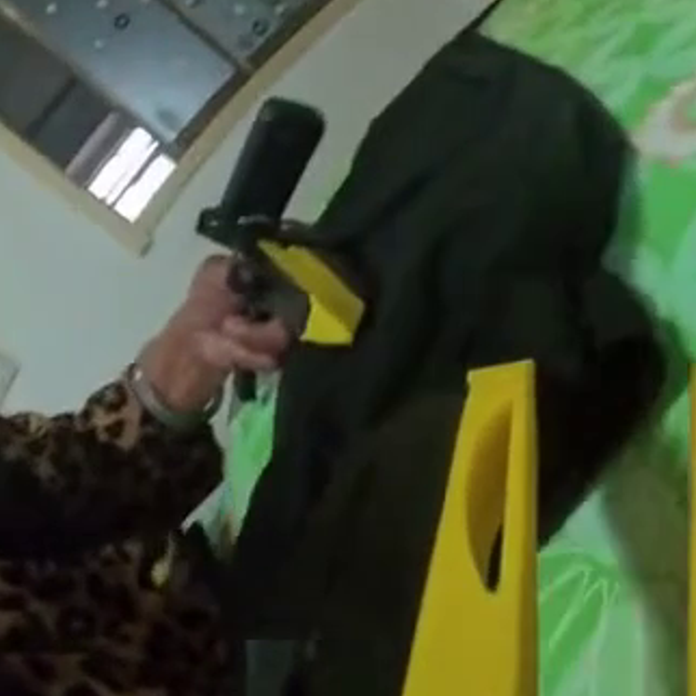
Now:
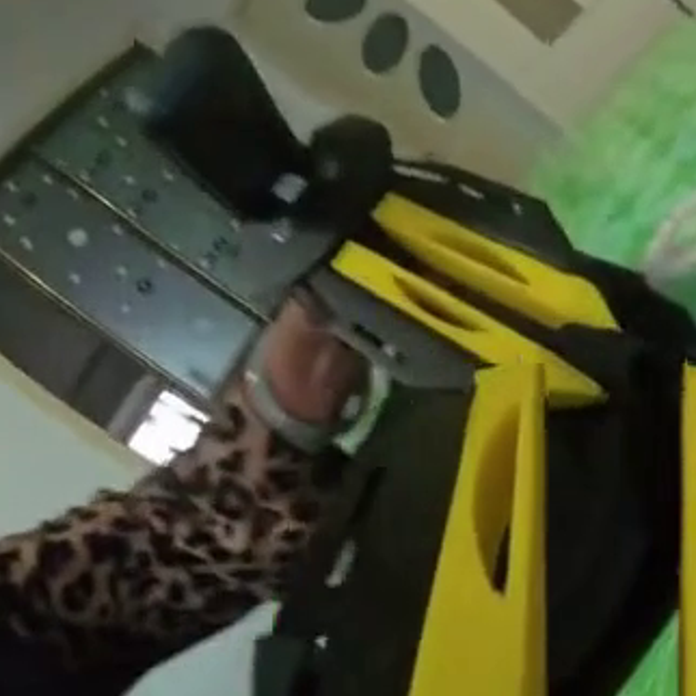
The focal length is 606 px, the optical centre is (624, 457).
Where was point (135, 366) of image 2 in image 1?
[101, 105]
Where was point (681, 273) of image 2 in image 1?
[683, 157]
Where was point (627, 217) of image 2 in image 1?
[643, 55]
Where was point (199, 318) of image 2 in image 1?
[176, 58]
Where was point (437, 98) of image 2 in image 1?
out of view
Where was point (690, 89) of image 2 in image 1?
out of view
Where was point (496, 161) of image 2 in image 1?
out of view
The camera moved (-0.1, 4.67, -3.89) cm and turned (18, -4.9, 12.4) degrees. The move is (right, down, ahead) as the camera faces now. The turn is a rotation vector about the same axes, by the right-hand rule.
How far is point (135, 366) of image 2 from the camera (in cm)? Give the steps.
In image 1: (101, 105)
Lens distortion: too large to triangulate
Depth ≈ 214.3 cm
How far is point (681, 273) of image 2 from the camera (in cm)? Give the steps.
In image 1: (683, 157)
Lens distortion: too large to triangulate
Depth ≈ 35.4 cm
